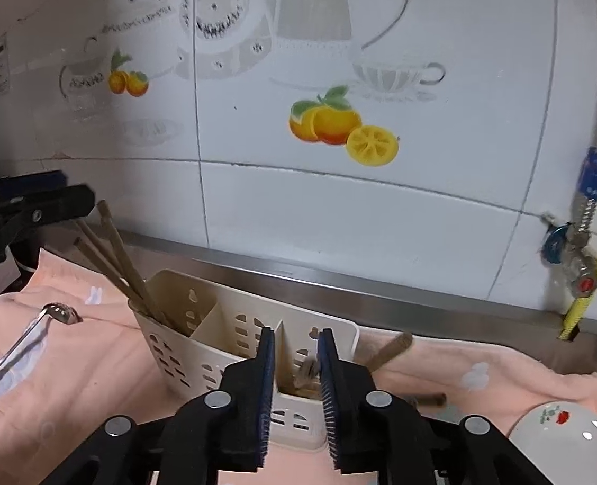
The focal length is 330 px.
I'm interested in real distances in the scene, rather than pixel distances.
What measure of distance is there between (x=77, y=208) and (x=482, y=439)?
0.20 m

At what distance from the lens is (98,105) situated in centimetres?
32.3

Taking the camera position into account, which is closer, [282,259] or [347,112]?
[347,112]

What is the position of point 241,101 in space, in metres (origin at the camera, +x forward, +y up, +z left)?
(0.284, 0.133, 0.053)

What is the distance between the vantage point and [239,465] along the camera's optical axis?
6.2 centimetres

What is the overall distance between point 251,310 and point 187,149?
0.18 metres

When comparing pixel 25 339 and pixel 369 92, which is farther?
pixel 25 339

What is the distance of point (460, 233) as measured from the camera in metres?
0.29

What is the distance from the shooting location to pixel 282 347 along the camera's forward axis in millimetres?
284

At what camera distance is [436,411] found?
12.44 inches

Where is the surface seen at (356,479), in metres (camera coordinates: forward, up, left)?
(0.252, -0.230, -0.059)

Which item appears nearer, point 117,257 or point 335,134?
point 117,257

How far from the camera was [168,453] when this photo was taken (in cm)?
5.4

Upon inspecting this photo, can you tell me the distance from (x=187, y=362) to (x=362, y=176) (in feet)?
0.75

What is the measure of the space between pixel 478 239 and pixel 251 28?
0.29 m

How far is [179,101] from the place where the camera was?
0.30 meters

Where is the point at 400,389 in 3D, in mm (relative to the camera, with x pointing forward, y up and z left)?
(342, -172, -122)

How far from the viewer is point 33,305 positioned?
380 millimetres

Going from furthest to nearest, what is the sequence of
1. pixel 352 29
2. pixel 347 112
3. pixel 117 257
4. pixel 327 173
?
pixel 327 173 → pixel 347 112 → pixel 352 29 → pixel 117 257

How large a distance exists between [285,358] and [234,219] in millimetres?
159

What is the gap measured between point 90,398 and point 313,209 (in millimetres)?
343

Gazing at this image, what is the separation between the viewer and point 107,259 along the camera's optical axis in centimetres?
19.8

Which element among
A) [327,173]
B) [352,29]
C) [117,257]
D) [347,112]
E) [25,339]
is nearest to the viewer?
[117,257]
